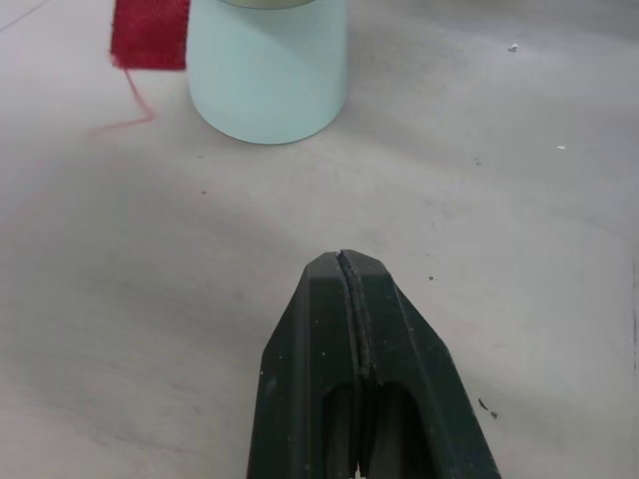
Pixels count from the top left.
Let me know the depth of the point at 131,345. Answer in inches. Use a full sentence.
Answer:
The range from the camera to the point at 131,345 is 5.1in.
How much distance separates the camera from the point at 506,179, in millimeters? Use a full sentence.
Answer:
From the viewpoint of this photo, the point at 506,179 is 174mm away.
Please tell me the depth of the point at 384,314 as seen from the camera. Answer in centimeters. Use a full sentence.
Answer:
Seen from the camera, the point at 384,314 lies at a depth of 6.7cm.
